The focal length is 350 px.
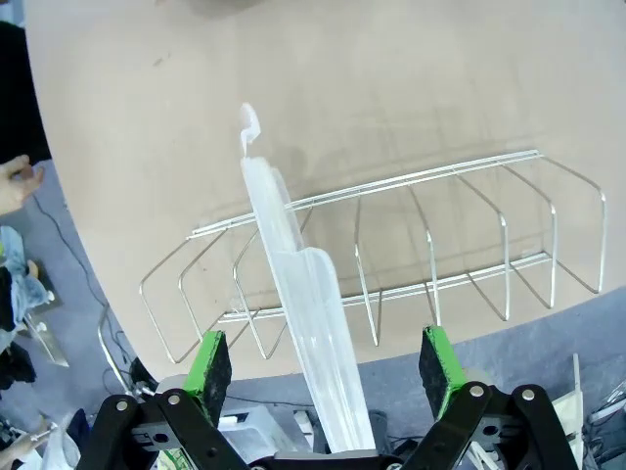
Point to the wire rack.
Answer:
[391, 255]

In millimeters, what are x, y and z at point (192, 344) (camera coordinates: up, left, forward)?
(-115, 129, 351)

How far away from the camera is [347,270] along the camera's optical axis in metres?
0.296

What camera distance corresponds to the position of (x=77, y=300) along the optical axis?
1565 mm

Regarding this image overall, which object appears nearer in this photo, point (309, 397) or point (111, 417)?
point (111, 417)

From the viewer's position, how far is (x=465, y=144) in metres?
0.247

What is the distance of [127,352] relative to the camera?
1629 mm

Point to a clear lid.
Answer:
(303, 323)

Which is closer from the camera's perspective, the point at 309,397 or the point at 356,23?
the point at 356,23

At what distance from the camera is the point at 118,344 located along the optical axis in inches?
63.68

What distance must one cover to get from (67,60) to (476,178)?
40.2 centimetres

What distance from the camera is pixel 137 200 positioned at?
1.000 feet

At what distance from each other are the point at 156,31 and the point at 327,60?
152mm

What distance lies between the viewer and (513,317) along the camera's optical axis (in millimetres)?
286

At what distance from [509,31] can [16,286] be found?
2.055 m

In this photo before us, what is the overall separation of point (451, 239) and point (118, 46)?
0.339 meters

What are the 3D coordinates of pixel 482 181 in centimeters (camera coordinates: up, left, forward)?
(4.2, -13.2, 25.3)

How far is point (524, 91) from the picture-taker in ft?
0.737

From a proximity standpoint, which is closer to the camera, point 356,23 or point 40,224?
point 356,23
